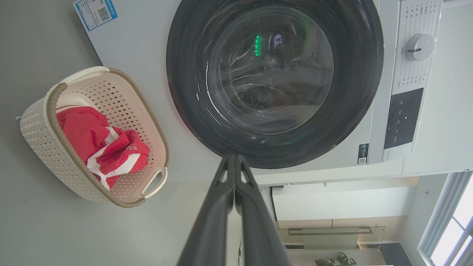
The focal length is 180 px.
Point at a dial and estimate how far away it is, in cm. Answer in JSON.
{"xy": [419, 46], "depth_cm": 35.2}
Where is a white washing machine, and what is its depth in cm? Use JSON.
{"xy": [140, 48], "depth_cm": 45.3}
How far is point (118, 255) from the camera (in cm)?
48.5
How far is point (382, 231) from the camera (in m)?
3.388
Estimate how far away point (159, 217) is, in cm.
66.8
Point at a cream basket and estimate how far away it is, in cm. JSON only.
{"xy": [41, 129], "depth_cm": 28.0}
